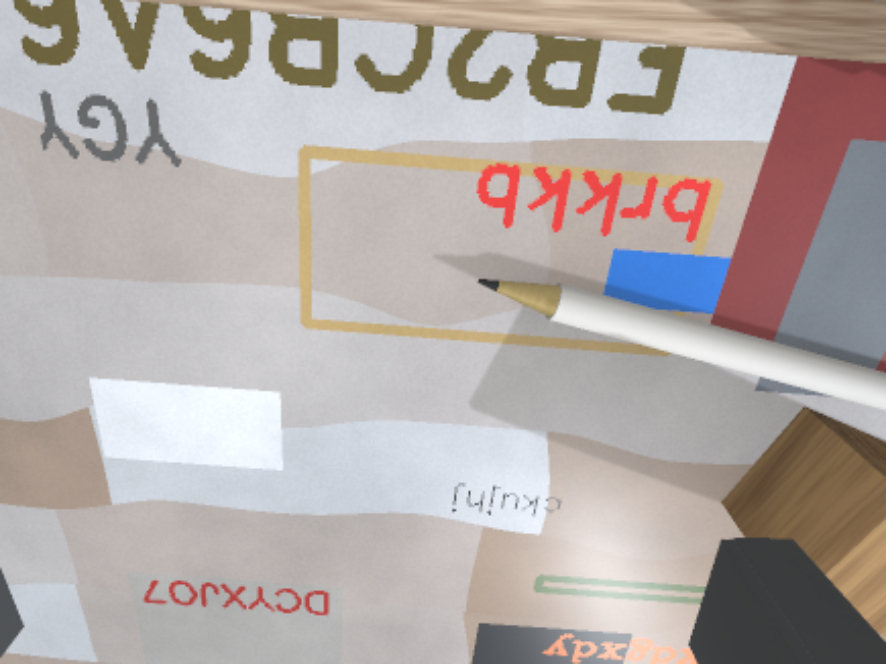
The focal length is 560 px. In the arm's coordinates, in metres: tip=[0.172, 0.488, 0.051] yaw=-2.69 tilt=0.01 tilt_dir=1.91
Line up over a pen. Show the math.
Pen: pixel (734, 349)
Going straight down, the gripper lands at: (385, 364)
Error right in the image ≈ 0.083 m
Error up in the image ≈ 0.010 m
Image right, in the arm's axes = (cos(yaw), sin(yaw)) = (cos(-2.69), sin(-2.69)) = (-0.900, -0.436)
Image up, in the arm's axes = (-sin(yaw), cos(yaw)) = (0.436, -0.900)
Move = error right × image right + error up × image up = 0.083 × (-0.900, -0.436) + 0.010 × (0.436, -0.900) = (-0.070, -0.045) m
New position = tip + move = (0.172, 0.488) + (-0.070, -0.045) = (0.102, 0.443) m
Length of the move = √((-0.070)² + (-0.045)²) = 0.083 m
Already lined up (within 0.02 m)? 0.083 ≥ 0.02, so no
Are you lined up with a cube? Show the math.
Cube: pixel (866, 520)
Going straight down, the gripper lands at: (385, 364)
Error right in the image ≈ 0.105 m
Error up in the image ≈ -0.018 m
Image right, in the arm's axes = (cos(yaw), sin(yaw)) = (cos(-2.69), sin(-2.69)) = (-0.900, -0.436)
Image up, in the arm's axes = (-sin(yaw), cos(yaw)) = (0.436, -0.900)
Move = error right × image right + error up × image up = 0.105 × (-0.900, -0.436) + (-0.018) × (0.436, -0.900) = (-0.102, -0.030) m
New position = tip + move = (0.172, 0.488) + (-0.102, -0.030) = (0.070, 0.458) m
Length of the move = √((-0.102)² + (-0.030)²) = 0.106 m
Lined up (within 0.02 m)? 0.106 ≥ 0.02, so no
